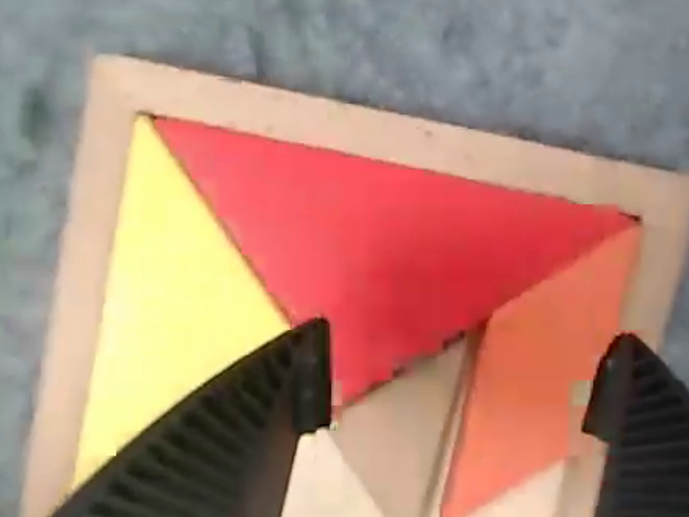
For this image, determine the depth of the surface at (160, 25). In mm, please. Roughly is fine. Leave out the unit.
146
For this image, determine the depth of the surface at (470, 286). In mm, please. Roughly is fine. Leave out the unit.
140
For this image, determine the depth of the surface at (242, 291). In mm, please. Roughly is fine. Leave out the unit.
144
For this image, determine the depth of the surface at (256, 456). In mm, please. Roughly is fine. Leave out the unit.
98
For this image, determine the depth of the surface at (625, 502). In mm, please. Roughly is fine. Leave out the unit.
85
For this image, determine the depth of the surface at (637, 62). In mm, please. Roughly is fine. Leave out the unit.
140
